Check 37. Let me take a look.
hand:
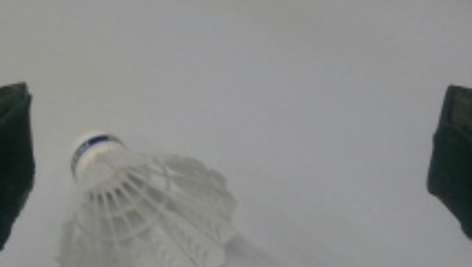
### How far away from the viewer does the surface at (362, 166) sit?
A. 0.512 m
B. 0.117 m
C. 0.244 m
C

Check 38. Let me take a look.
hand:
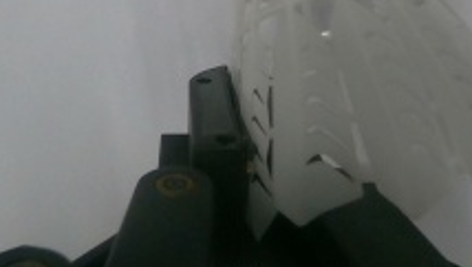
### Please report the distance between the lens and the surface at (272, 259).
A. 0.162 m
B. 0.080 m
B

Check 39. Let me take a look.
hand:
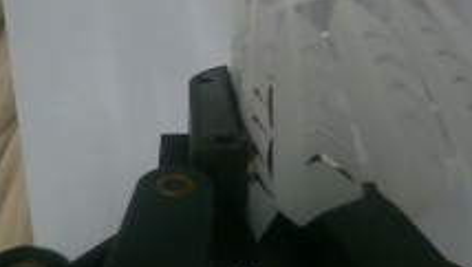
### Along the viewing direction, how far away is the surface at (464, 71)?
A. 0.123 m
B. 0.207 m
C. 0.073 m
C

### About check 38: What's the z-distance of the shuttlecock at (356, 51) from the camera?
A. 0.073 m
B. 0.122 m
A

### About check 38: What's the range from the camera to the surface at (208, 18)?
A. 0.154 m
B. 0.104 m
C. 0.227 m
A

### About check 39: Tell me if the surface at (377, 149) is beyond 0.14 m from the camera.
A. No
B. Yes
A

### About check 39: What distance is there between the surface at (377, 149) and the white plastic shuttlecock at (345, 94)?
0.010 m.

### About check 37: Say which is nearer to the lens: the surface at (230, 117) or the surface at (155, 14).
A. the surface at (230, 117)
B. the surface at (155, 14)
A

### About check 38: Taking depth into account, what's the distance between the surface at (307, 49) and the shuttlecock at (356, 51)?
0.007 m.

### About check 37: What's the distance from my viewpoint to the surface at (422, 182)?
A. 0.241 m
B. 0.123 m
A

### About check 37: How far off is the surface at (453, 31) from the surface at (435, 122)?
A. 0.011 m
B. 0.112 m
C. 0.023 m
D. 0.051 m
B

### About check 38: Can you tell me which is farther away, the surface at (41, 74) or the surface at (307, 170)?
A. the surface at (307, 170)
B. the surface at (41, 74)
B

